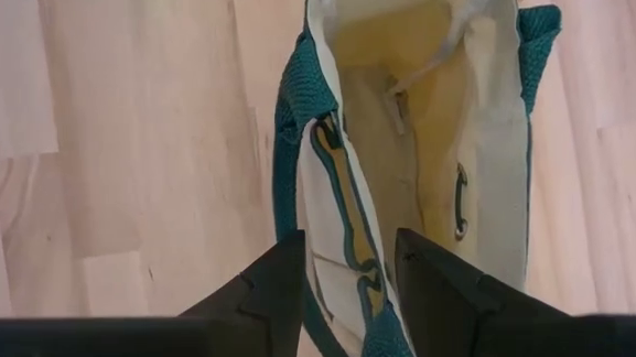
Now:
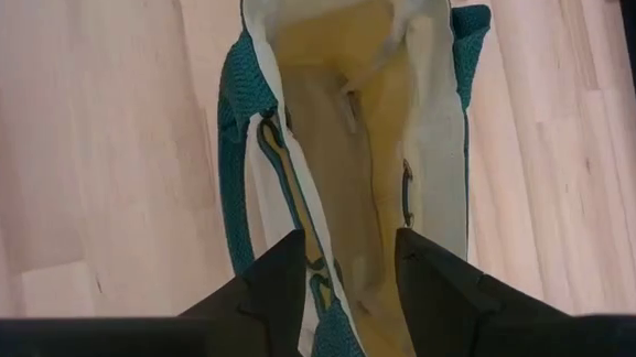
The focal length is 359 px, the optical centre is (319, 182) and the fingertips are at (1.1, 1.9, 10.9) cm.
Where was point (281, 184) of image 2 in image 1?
[332, 186]
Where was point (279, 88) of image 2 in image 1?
[338, 90]
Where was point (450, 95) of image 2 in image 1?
[513, 99]
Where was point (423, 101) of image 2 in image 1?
[483, 105]
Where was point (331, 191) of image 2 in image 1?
[381, 193]
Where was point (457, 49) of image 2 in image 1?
[524, 52]
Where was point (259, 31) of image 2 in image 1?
[319, 33]
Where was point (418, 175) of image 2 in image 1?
[474, 180]
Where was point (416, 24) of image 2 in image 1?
[476, 26]
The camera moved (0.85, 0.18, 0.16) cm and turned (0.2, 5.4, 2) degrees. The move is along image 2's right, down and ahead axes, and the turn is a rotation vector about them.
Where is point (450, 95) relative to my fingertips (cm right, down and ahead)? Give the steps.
Same point in image 1: (513, 99)
Lens distortion: small, but the parallax is too slight for a reliable depth
Estimated depth ≈ 13.6 cm
Right of the camera = (x − centre x) × depth / focal length = (450 − 319) × 13.6 / 359 = 5.0 cm
Down from the camera = (y − centre y) × depth / focal length = (95 − 182) × 13.6 / 359 = -3.3 cm
Offset = (right, down, depth) − fingertips = (5.0, -3.3, 13.6) − (1.1, 1.9, 10.9) = (3.9, -5.2, 2.7) cm
Between the fingers? no
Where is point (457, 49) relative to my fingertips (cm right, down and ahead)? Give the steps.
Same point in image 1: (524, 52)
Lens distortion: small
Corrected for the turn = (524, 52) rotated by (-0.2, -5.4, -2) degrees = (477, 53)
Parallax in x = 477 − 457 = 20 px
Pixels from centre = 477 − 319 = 158 px
Depth = (focal length × move right − pixels from centre × move ahead) / parallax = (359 × 0.85 − 158 × 0.16) / 20 = (305.15 − 25.28) / 20 = 279.87 / 20 = 14.0 cm
Right of the camera = (x − centre x) × depth / focal length = (457 − 319) × 14.0 / 359 = 5.4 cm
Down from the camera = (y − centre y) × depth / focal length = (49 − 182) × 14.0 / 359 = -5.2 cm
Offset = (right, down, depth) − fingertips = (5.4, -5.2, 14.0) − (1.1, 1.9, 10.9) = (4.3, -7.1, 3.1) cm
Between the fingers? no
